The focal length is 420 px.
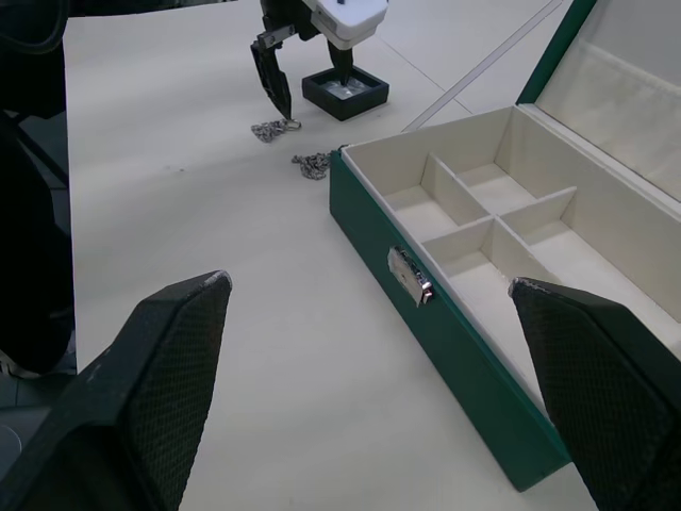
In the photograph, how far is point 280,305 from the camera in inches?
10.78

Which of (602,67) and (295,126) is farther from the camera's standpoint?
(295,126)

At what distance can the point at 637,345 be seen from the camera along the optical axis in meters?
0.066

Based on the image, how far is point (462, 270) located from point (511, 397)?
119mm

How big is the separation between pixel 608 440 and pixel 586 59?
324mm

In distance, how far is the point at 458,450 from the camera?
8.49 inches

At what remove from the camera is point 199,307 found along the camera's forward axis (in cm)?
8.0

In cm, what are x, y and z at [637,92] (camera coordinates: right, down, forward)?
(20.2, -11.0, 27.7)

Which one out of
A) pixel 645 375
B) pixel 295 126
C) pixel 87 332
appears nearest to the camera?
pixel 645 375

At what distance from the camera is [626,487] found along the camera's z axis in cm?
6.4

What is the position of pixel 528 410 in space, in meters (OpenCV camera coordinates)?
(0.081, 0.067, 0.177)

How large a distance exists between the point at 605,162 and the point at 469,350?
0.608 feet

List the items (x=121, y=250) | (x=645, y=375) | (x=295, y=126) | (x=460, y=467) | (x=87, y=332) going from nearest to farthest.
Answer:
(x=645, y=375) → (x=460, y=467) → (x=87, y=332) → (x=121, y=250) → (x=295, y=126)

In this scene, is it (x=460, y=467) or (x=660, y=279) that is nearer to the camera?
(x=460, y=467)

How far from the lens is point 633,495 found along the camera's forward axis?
6.3 cm

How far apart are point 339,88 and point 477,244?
253mm

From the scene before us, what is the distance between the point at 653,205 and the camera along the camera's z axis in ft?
0.859

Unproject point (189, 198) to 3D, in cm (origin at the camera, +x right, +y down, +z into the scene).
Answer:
(-12.4, -4.6, 34.3)

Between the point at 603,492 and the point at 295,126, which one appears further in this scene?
the point at 295,126

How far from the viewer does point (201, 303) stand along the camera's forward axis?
0.082 m

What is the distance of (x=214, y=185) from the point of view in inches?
13.96

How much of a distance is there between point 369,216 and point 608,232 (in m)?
0.176

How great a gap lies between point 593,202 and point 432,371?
0.177 metres
